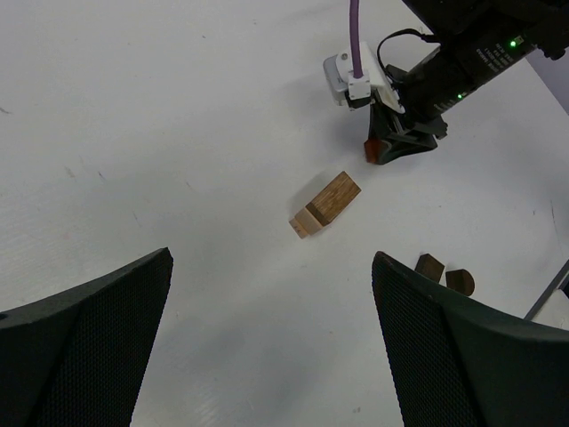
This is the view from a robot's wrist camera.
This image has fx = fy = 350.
Query: Which of the two, point (430, 243) or point (20, 249), is further from the camera? Answer in a sentence.
Result: Of point (430, 243) and point (20, 249), the one with the larger depth is point (430, 243).
Query: In this picture, how far from the camera is point (319, 140)? No need to be exact. Answer in a sentence.
Result: Measured from the camera, point (319, 140) is 46cm away.
Query: Give the depth of point (326, 406) relative to the camera. No need to be exact. Answer in a sentence.
Result: From where the picture was taken, point (326, 406) is about 36cm away.
